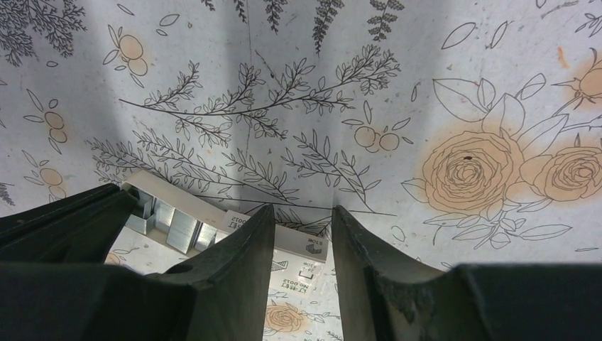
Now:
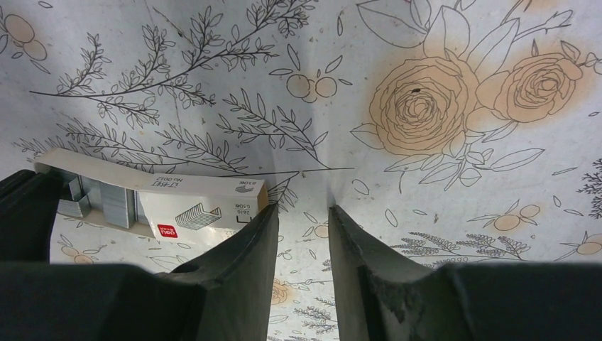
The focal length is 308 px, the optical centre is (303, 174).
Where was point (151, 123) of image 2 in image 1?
[220, 145]
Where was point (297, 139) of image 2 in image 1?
[351, 182]
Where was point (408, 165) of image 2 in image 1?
[446, 221]
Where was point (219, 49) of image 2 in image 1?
[302, 93]
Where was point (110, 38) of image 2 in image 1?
[208, 67]
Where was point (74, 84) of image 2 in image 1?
[161, 99]
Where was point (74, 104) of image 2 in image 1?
[155, 117]
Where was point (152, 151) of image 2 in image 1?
[213, 169]
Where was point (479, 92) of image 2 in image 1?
[523, 169]
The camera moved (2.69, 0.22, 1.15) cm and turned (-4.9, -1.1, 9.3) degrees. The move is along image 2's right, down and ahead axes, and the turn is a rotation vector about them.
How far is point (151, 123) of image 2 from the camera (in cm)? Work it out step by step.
Same point in image 1: (220, 145)
Lens distortion: small
Corrected for the turn = (220, 145) rotated by (4.9, 1.1, -9.3) degrees = (220, 132)
Shift in x = 220 - 151 = 69 px
Pixels from centre = 220 - 303 = -83 px
Depth = (focal length * move right - pixels from centre * move ahead) / shift = (308 * 2.69 - (-83) * 1.15) / 69 = (828.52 - (-95.45)) / 69 = 923.97 / 69 = 13.4 cm
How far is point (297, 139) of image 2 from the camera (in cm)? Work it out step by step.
Same point in image 1: (351, 182)
Lens distortion: small
Corrected for the turn = (351, 182) rotated by (4.9, 1.1, -9.3) degrees = (356, 147)
Shift in x = 356 - 297 = 59 px
Pixels from centre = 356 - 303 = 53 px
Depth = (focal length * move right - pixels from centre * move ahead) / shift = (308 * 2.69 - 53 * 1.15) / 59 = (828.52 - 60.95) / 59 = 767.57 / 59 = 13.0 cm
